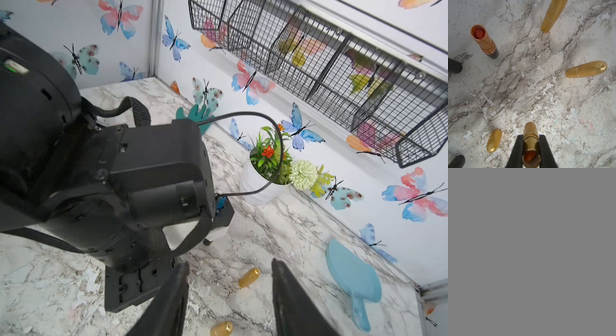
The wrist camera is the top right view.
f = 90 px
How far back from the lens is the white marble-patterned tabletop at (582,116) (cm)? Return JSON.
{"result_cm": 19.1}
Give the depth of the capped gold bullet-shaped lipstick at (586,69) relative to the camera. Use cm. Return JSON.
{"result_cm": 13.6}
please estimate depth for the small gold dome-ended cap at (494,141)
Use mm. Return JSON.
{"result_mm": 134}
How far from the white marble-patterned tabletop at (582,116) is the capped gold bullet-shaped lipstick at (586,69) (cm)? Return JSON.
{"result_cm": 10.0}
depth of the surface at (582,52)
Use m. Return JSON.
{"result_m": 0.191}
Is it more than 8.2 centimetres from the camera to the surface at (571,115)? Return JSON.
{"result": true}
